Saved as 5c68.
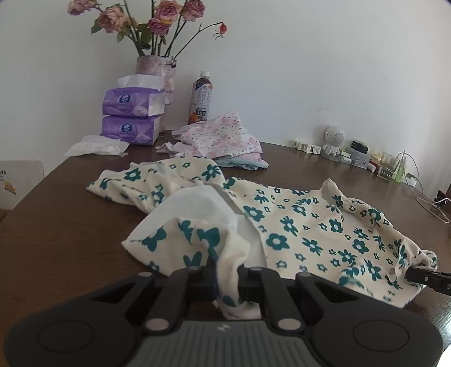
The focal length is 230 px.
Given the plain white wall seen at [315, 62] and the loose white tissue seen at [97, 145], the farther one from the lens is the plain white wall.
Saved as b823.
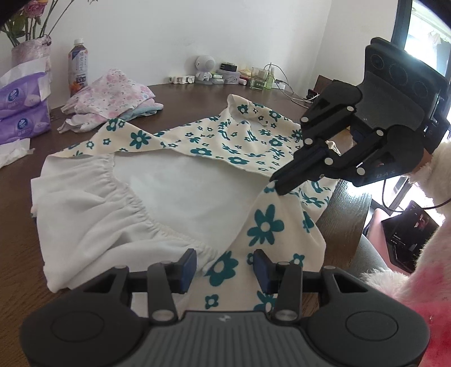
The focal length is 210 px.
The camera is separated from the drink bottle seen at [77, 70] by 0.397 meters.
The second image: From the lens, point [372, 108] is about 0.153 meters away.
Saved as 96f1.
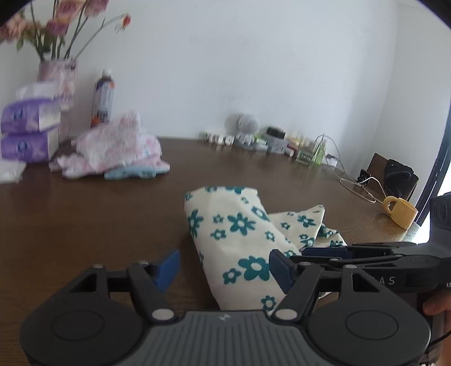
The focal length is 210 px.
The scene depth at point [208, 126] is 0.742 meters.
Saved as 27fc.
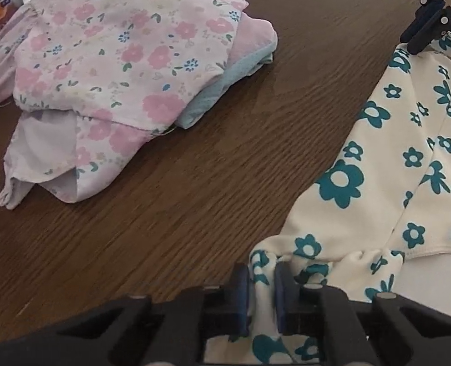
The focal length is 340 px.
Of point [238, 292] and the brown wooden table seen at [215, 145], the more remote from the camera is the brown wooden table seen at [215, 145].
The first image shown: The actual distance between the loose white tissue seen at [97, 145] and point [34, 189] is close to 0.208 meters.
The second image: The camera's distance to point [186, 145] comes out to 0.322 meters.
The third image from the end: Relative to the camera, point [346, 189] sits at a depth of 0.345 meters.
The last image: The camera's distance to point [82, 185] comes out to 0.191 meters.
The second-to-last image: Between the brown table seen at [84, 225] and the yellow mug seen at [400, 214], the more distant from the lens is the yellow mug.
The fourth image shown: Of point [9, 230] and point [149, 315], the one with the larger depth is point [9, 230].
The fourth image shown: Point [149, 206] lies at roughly 0.198 meters from the camera.
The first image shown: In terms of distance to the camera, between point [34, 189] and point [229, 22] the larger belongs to point [229, 22].
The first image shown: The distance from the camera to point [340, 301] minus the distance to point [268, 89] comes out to -0.672 meters.
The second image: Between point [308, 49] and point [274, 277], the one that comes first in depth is point [274, 277].
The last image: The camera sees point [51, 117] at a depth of 0.217 meters.
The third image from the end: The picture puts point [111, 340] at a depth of 0.044 meters.
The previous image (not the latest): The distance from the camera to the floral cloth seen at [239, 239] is 0.208 meters.
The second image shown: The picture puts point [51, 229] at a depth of 0.158 meters.
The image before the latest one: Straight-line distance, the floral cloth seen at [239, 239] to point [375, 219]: 0.529 meters.
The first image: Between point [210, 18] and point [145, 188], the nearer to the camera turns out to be point [145, 188].
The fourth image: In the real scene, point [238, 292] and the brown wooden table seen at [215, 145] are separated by 0.125 meters, point to point.
